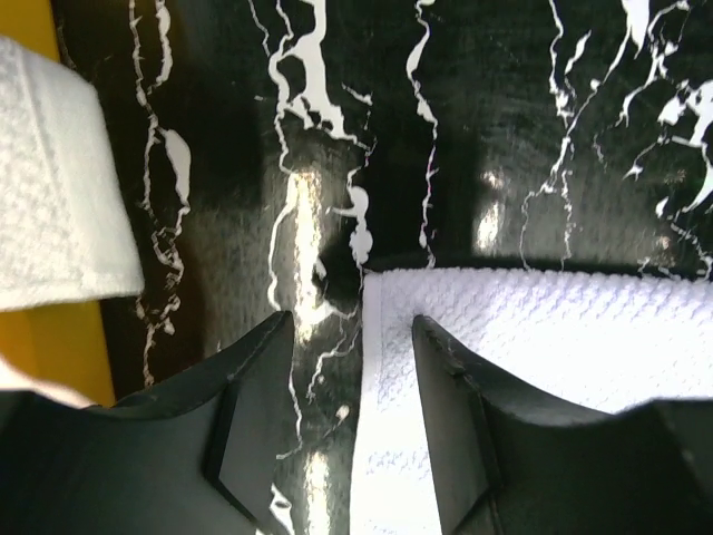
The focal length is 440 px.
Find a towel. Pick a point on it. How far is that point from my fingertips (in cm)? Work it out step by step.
Where the fingertips would meet: at (352, 328), depth ≈ 14.9 cm
Towel: at (68, 247), depth ≈ 10.5 cm
Ahead = object depth - fingertip depth = 10.5 - 14.9 = -4.4 cm
Right of the fingertips ≈ -6.9 cm
Down from the fingertips ≈ -2.5 cm
Total distance = √(ahead² + right² + down²) = √((-4.4)² + (-6.9)² + (-2.5)²) = 8.6 cm
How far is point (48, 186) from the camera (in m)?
0.099
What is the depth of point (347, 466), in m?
0.199
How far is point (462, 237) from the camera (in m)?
0.158
